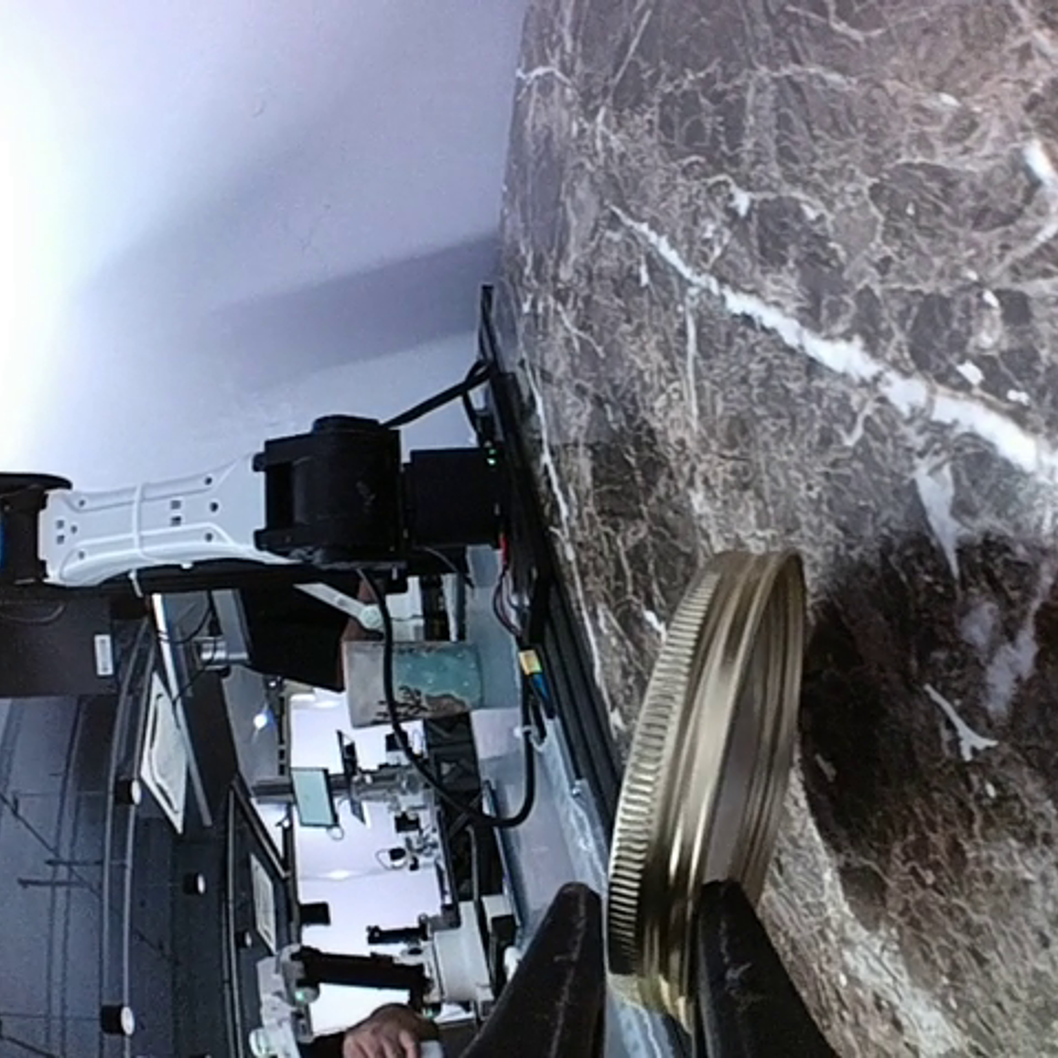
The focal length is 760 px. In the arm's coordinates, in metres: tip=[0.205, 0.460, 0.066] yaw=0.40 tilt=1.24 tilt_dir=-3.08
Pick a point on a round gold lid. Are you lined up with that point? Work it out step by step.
Round gold lid: pixel (717, 726)
Going straight down, the gripper lands at: (960, 825)
Gap right in the image ≈ -0.003 m
Gap up in the image ≈ 0.026 m
Image right, in the arm's axes = (cos(yaw), sin(yaw)) = (cos(0.40), sin(0.40)) = (0.921, 0.389)
Image up, in the arm's axes = (-sin(yaw), cos(yaw)) = (-0.389, 0.921)
Move = gap right × image right + gap up × image up = -0.003 × (0.921, 0.389) + 0.026 × (-0.389, 0.921) = (-0.013, 0.023) m
Goal = tip + move = (0.205, 0.460) + (-0.013, 0.023) = (0.192, 0.483) m
Distance to move = √((-0.013)² + 0.023²) = 0.026 m
Lined up (within 0.02 m)? 0.026 ≥ 0.02, so no
